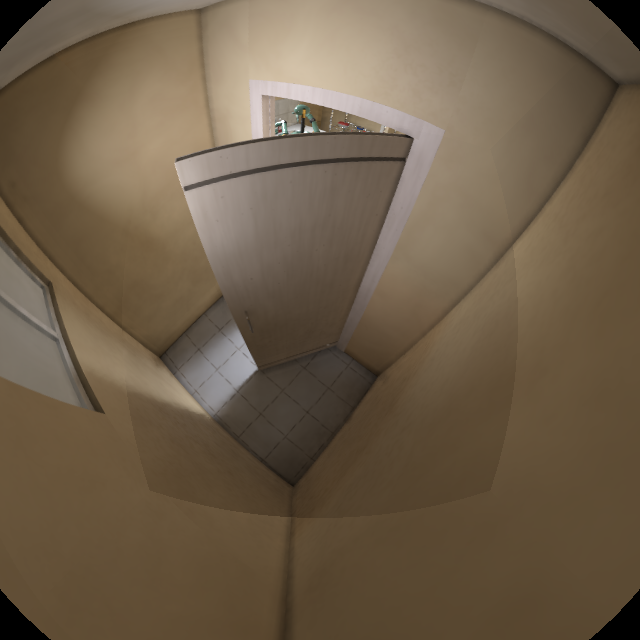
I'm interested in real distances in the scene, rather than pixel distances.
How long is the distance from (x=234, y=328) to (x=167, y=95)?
212.3 cm

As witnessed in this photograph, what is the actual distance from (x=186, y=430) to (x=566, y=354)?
1.469 m

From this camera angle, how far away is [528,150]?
1.494ft

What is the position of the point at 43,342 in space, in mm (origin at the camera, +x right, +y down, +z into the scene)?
(-922, 75, 470)

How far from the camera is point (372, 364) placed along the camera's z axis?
2243 mm

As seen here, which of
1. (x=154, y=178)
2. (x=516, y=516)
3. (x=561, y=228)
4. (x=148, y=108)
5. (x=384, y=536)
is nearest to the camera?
(x=516, y=516)

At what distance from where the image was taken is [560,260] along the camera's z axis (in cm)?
34.8

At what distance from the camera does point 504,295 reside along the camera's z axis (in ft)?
1.940

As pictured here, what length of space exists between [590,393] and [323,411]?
2.172 m

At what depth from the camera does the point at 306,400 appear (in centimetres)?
221.1

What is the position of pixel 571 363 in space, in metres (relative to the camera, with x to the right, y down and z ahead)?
(0.336, 0.058, 0.213)

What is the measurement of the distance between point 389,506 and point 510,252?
89.4 cm

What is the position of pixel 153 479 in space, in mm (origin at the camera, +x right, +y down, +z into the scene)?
(-449, 430, 479)

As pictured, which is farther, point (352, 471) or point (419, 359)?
point (419, 359)

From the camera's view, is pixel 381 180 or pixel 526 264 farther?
pixel 381 180

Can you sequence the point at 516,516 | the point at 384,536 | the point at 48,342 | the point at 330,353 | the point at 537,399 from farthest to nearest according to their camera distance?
1. the point at 330,353
2. the point at 48,342
3. the point at 384,536
4. the point at 537,399
5. the point at 516,516

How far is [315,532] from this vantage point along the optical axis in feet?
2.003

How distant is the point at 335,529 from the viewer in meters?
0.524

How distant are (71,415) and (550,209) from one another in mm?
1412

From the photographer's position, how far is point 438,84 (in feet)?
1.579

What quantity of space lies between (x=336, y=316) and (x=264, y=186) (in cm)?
124.3

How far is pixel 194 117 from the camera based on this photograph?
106.1 cm

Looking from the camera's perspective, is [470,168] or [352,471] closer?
[470,168]
